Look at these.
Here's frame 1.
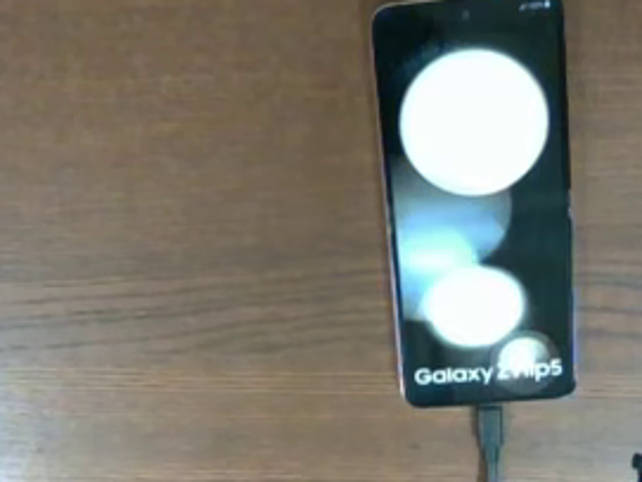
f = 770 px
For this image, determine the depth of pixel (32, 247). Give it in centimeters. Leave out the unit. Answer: 32.4
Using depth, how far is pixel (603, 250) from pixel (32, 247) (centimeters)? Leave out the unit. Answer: 23.6
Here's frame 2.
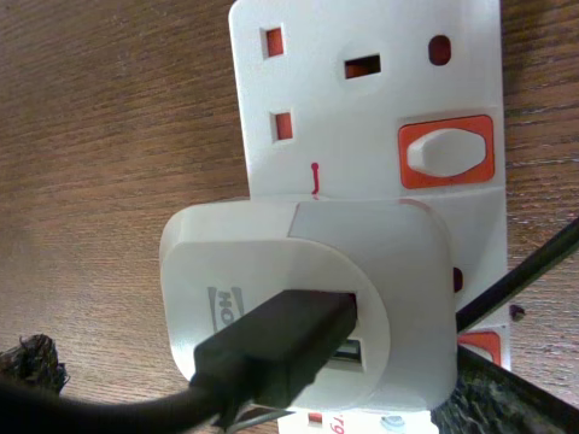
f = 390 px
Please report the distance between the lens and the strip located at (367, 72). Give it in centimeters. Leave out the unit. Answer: 10.1
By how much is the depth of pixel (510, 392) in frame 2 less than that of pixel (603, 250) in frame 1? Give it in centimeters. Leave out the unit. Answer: 24.0
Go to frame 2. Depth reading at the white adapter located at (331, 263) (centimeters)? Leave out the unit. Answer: 7.4
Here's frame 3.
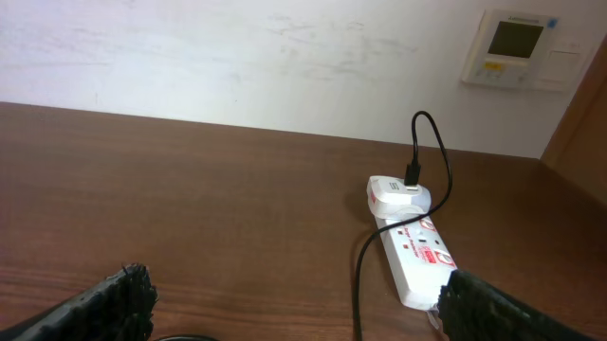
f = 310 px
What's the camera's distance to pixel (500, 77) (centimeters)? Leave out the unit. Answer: 56.4
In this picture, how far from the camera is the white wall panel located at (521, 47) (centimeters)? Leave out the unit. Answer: 53.9
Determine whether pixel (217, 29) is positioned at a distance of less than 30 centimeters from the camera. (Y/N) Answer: N
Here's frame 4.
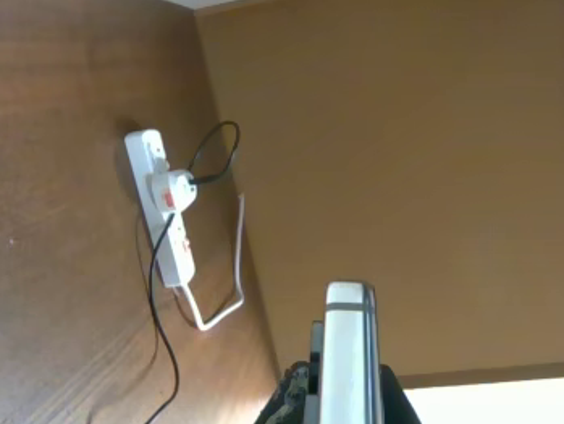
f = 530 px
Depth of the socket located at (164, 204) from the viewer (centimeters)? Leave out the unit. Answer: 67.3
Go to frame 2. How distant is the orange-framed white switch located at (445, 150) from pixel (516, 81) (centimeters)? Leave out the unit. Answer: 3.7
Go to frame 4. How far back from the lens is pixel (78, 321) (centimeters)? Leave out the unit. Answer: 53.1
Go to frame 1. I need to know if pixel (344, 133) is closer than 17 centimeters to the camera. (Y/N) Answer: N
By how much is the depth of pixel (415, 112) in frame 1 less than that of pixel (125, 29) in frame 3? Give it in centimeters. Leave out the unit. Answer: 23.0
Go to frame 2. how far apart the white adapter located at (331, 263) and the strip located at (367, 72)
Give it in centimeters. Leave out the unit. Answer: 5.3
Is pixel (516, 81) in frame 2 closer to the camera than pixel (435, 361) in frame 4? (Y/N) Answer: Y
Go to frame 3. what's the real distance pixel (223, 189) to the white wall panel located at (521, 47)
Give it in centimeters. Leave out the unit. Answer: 56.5
